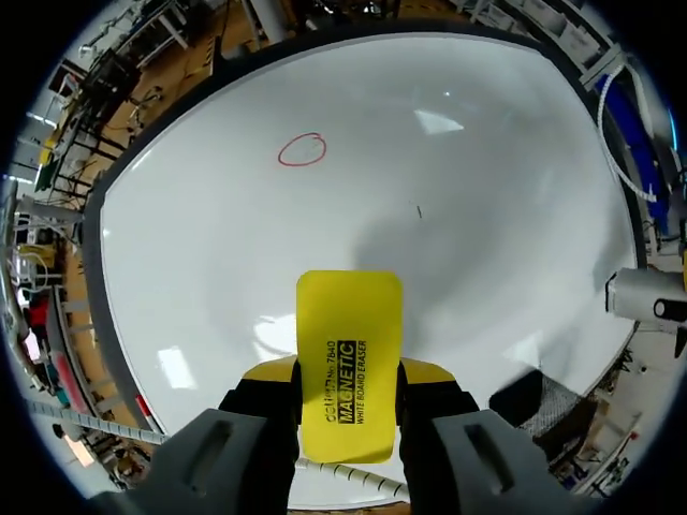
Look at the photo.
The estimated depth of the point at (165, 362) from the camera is 188 mm.
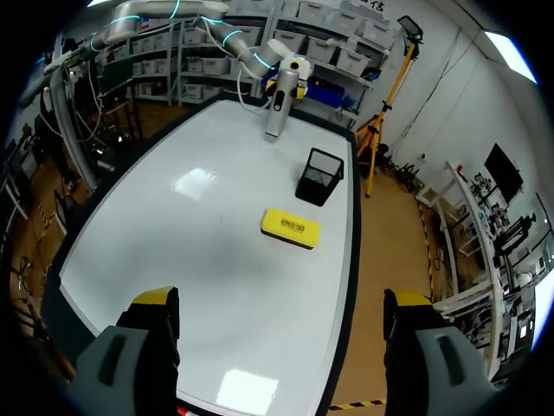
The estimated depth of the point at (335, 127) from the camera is 724 mm.
